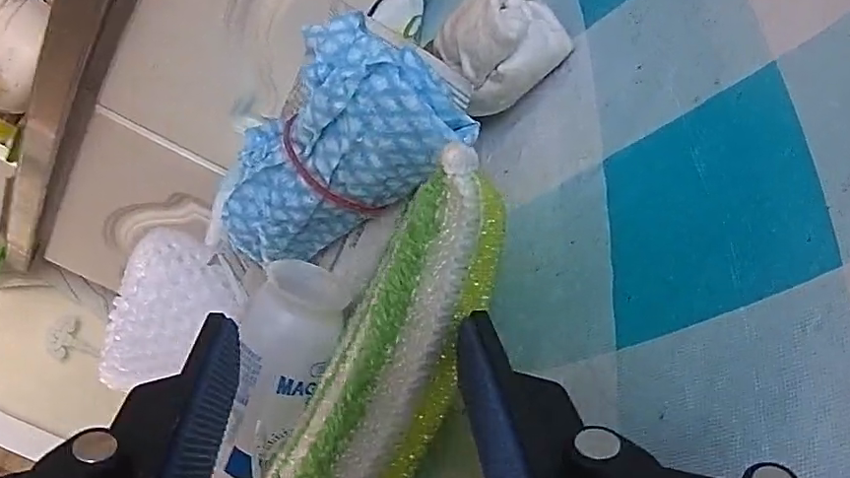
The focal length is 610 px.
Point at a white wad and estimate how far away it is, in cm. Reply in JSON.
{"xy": [505, 52], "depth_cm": 18.0}
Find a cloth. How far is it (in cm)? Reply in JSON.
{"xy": [353, 451], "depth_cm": 12.4}
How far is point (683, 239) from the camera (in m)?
0.125
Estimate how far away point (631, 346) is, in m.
0.124
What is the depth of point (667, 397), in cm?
10.9
